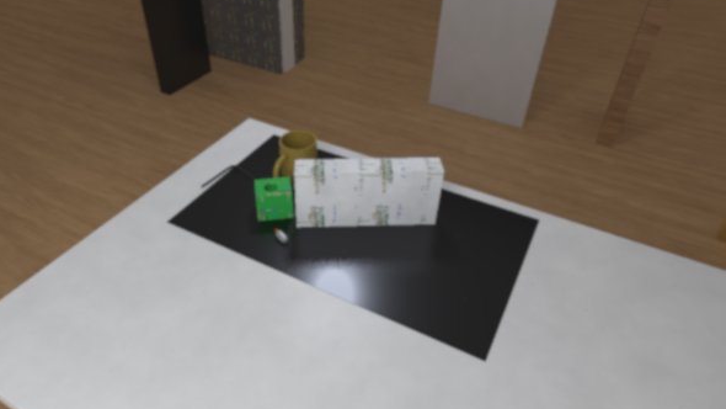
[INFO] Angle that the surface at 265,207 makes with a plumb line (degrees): 0°
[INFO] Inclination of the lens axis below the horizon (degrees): 40°
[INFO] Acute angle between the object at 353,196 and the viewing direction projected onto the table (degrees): 83°
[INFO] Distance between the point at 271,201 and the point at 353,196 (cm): 14 cm
